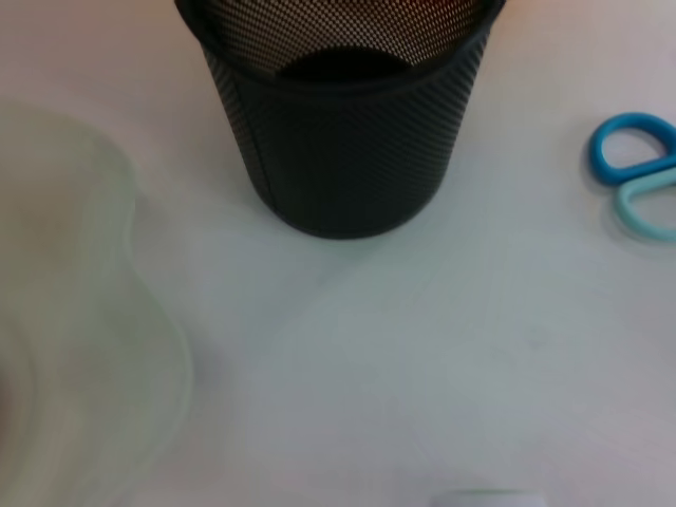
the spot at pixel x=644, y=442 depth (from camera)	21.2 cm
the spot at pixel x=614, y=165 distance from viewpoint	24.2 cm
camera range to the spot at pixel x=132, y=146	25.4 cm
